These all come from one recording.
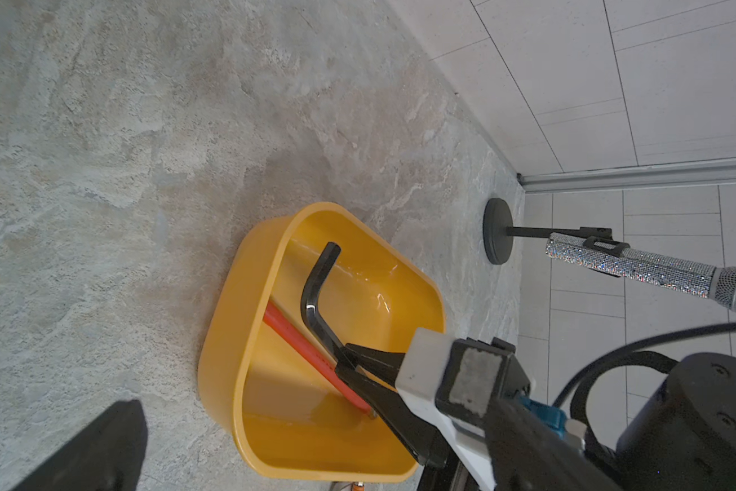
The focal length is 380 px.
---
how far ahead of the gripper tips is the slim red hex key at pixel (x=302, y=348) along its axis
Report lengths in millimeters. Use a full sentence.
For the fingertips to be even with the slim red hex key at pixel (x=302, y=348), the arm must advance 161 mm.
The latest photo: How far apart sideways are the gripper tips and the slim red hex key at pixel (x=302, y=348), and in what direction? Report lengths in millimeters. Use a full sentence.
The sideways correction needed to align the end effector with the slim red hex key at pixel (x=302, y=348) is 13 mm left.
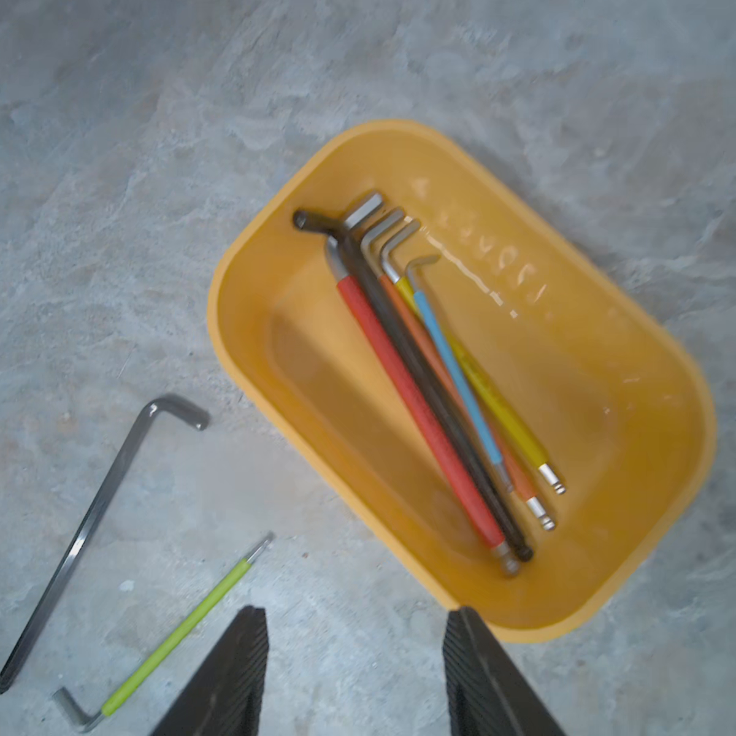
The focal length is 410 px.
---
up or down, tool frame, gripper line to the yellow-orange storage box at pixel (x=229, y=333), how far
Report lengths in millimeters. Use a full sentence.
Aligning the fingers with the yellow-orange storage box at pixel (x=229, y=333), as seen in the wrist camera, takes a vertical move of 9 mm up.
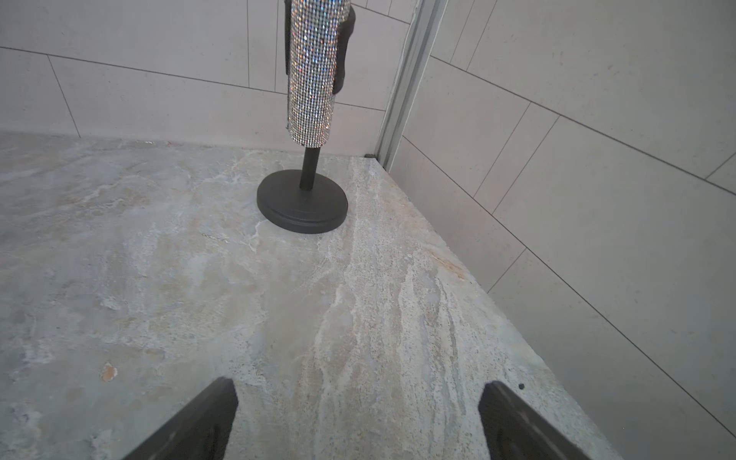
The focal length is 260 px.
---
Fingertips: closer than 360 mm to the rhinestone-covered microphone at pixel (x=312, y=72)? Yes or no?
Yes.
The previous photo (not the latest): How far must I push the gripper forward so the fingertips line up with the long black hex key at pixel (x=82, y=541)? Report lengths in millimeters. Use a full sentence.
Along the gripper's pointing direction, the long black hex key at pixel (x=82, y=541) lies ahead of the fingertips by 138 mm.
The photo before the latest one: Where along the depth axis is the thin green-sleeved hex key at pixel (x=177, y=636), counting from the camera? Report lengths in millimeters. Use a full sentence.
The depth at the thin green-sleeved hex key at pixel (x=177, y=636) is 261 mm.
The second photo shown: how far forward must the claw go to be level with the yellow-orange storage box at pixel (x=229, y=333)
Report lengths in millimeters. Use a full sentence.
The forward offset of the yellow-orange storage box at pixel (x=229, y=333) from the gripper's fingertips along the gripper's axis is 154 mm.
